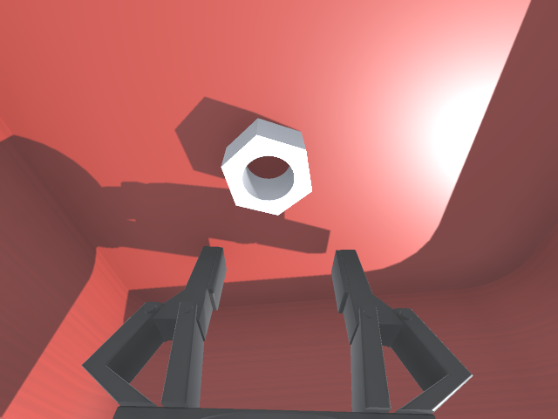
Input: Which one is closer to the lens, point x=395, y=255 or the nut at x=263, y=188, in this image?
Output: The nearer one is the nut at x=263, y=188.
Input: which is deeper point x=454, y=251 or point x=385, y=6
Output: That would be point x=454, y=251.
Input: From where this photo was taken, how far away is the bin at x=388, y=179? I need it in cm.
Output: Close to 12.4 cm.
Input: Say whether point x=434, y=182 is located less than 30 cm from the camera that shot this. (Y/N)
Output: Y
Input: What distance separates point x=540, y=59 from the camera? I need it in cm.
Output: Roughly 9.4 cm.
Input: Next: point x=432, y=135 or point x=353, y=217, which is closer to the camera?
Output: Point x=432, y=135 is nearer the lens.
